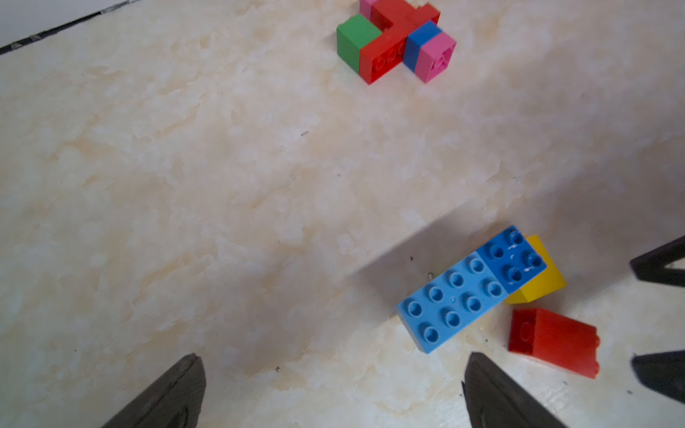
the spot at pixel <162, 23> farther than the spot at pixel <244, 422> by: 0.137 m
the spot at pixel <34, 23> farther than the spot at pixel <387, 64> by: 0.054 m
the spot at pixel <271, 47> farther than the spot at pixel <217, 321> by: 0.098 m
camera depth of the spot at pixel <453, 351>: 0.220 m
direct distance the spot at pixel <387, 64>–the spot at pixel <34, 23>: 0.481 m
